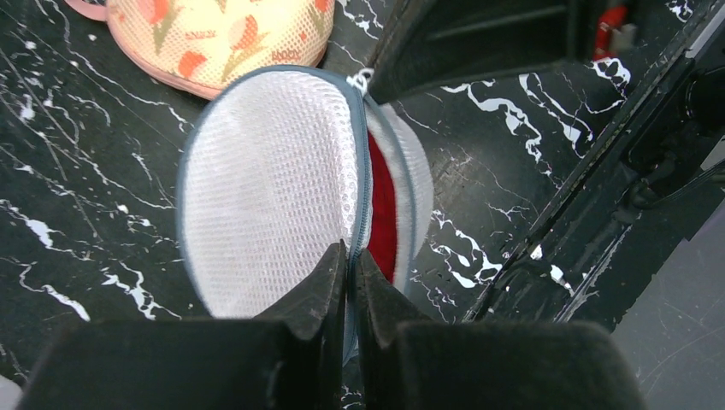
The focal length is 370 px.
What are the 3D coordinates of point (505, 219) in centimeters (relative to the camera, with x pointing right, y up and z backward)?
(14.2, -1.0, -35.1)

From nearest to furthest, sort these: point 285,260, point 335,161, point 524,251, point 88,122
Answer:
point 335,161
point 285,260
point 88,122
point 524,251

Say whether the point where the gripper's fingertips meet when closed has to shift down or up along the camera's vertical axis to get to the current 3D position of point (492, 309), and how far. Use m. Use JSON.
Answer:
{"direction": "down", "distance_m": 0.078}

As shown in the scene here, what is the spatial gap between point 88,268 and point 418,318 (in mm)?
335

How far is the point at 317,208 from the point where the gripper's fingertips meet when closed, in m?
0.026

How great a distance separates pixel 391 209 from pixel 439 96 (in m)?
0.207

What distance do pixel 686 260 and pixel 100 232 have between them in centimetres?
56.0

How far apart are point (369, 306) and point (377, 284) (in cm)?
1.6

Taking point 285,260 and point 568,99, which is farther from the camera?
point 568,99

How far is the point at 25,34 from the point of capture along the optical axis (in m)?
0.301

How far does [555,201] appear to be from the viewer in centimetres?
35.6

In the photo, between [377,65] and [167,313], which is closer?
[377,65]

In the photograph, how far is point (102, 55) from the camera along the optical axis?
308 millimetres

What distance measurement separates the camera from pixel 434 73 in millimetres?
152

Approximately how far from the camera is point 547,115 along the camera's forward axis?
35.3cm

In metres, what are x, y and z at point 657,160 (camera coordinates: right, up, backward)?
(0.299, 0.048, -0.362)

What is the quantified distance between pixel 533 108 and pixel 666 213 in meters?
0.174

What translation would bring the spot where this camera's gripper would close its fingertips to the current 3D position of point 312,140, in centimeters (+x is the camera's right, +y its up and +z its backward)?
(-1.7, 4.8, -1.2)

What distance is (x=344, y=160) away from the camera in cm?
14.9

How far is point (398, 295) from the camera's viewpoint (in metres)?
0.094

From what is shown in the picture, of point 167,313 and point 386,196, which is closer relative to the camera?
point 386,196

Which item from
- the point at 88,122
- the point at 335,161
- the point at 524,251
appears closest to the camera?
the point at 335,161

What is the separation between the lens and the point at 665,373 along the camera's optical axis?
37.4cm

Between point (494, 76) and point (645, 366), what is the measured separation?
39.0 cm

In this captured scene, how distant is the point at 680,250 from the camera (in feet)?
1.219

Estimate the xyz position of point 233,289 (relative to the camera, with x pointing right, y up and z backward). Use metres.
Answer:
(-0.063, -0.042, -0.191)

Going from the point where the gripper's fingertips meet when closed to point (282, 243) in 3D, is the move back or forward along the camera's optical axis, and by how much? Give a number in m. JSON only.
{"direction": "forward", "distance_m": 0.023}
